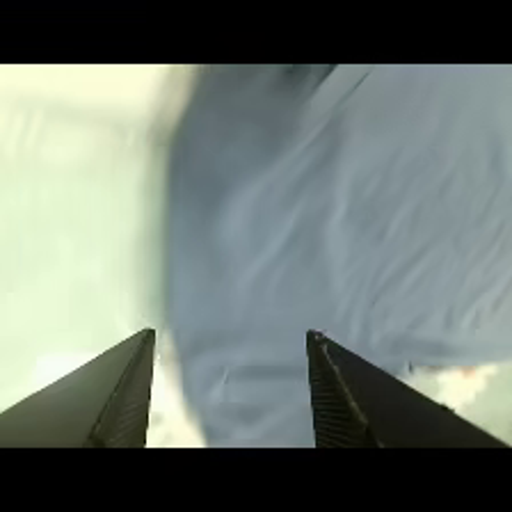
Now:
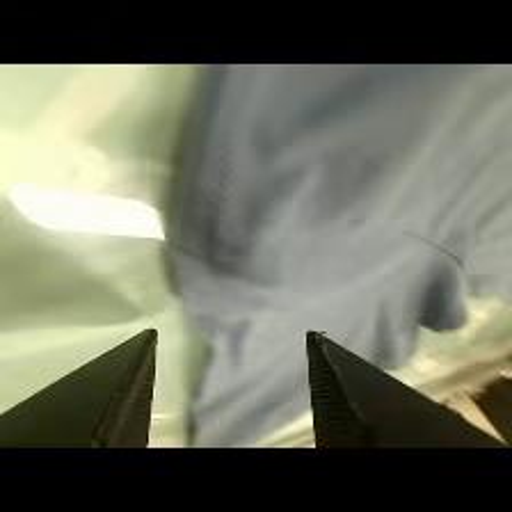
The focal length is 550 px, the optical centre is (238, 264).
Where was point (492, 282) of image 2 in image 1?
hidden
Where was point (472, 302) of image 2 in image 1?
hidden
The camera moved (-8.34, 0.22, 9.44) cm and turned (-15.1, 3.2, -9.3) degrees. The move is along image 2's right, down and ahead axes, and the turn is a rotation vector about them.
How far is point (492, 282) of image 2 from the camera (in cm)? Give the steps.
In image 1: hidden, so can't triangulate
Depth by eye ≈ 38.6 cm
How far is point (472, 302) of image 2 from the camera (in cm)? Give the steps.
In image 1: hidden, so can't triangulate
Depth by eye ≈ 39.4 cm
